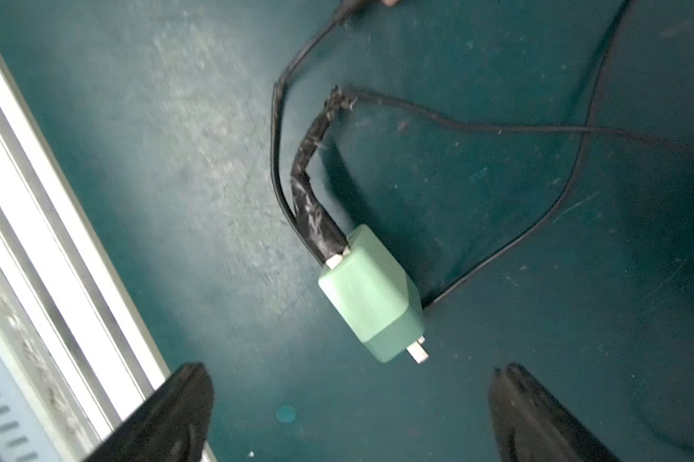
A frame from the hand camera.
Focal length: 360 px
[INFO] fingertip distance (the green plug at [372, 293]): 6.3 cm
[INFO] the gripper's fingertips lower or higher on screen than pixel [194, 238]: lower
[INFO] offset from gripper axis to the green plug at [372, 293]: 1.1 cm to the right, 2.3 cm down
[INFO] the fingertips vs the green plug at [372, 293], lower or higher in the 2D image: lower
